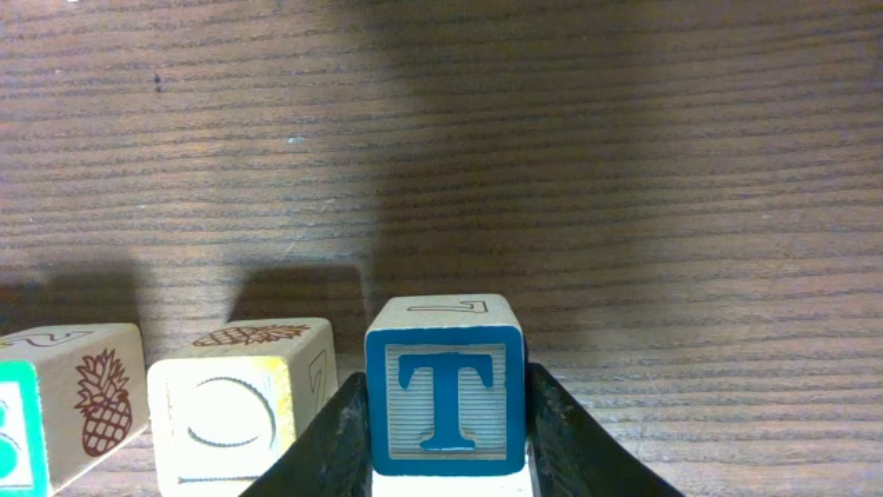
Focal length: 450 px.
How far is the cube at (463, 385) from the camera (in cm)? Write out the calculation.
Real span ≈ 2.8 cm
Edges: (369, 385), (523, 385)
Apparent span = 523 - 369 = 154 px
Distance = focal length × real span / apparent span = 450 × 2.8 / 154 = 8.2 cm
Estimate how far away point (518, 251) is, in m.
0.111
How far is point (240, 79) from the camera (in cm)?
11.2
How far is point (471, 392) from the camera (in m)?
0.082
